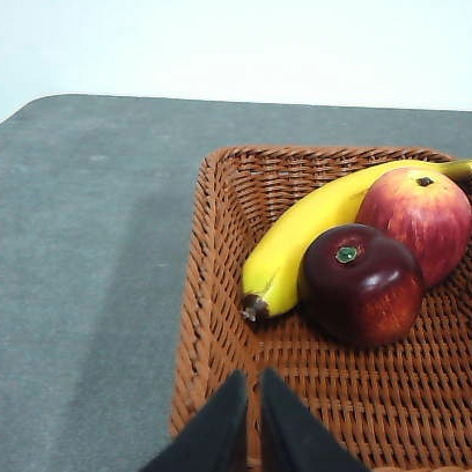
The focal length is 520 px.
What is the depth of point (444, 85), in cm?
70.8
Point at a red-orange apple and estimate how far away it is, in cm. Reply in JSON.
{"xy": [419, 206], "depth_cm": 30.6}
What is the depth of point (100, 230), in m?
0.406
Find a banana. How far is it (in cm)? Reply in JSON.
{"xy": [331, 205], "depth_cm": 34.4}
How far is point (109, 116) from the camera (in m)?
0.641
